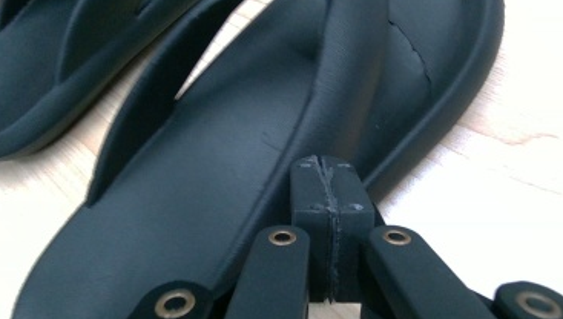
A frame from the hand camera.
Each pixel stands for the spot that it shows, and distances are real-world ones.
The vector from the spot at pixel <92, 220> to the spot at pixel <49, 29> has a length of 12.4cm.
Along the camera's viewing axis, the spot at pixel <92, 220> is 18.4cm out.
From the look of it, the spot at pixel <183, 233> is 16.7cm from the camera.
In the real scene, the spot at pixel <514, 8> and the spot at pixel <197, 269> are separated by 20.3cm, point to point.
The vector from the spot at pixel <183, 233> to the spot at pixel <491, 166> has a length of 14.7cm.
